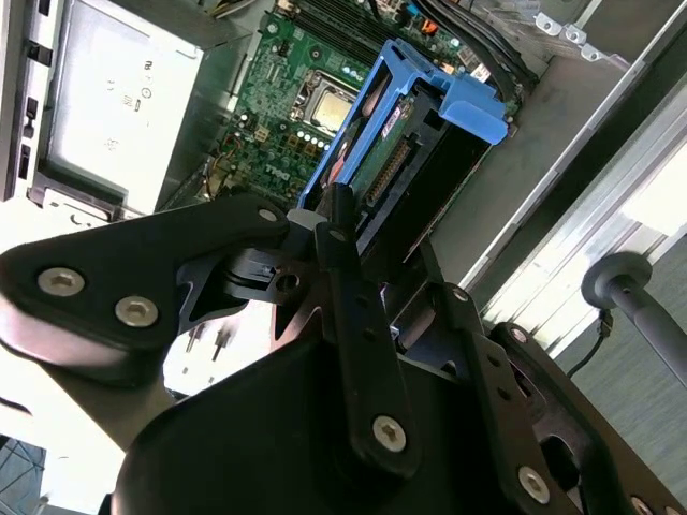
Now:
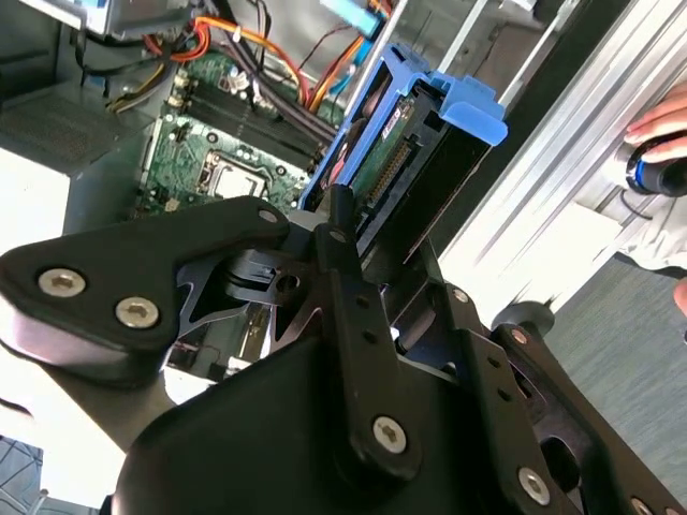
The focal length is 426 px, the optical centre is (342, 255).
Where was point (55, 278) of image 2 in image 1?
on the gripper
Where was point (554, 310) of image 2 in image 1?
[650, 262]
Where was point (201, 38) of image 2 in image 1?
out of view
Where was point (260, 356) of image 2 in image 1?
hidden
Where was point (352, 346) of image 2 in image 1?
on the gripper
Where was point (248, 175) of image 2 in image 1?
[351, 98]
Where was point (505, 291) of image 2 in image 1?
[603, 240]
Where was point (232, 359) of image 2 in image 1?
hidden
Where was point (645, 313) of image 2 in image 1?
[671, 305]
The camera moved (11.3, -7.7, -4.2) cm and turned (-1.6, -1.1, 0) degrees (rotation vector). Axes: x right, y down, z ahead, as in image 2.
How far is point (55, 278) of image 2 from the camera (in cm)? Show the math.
Same point in image 1: it moves with the camera, so can't triangulate
Depth by eye: about 6.6 cm
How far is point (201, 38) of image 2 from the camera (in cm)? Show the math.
Same point in image 1: out of view, so can't triangulate
Depth by eye: about 34.0 cm
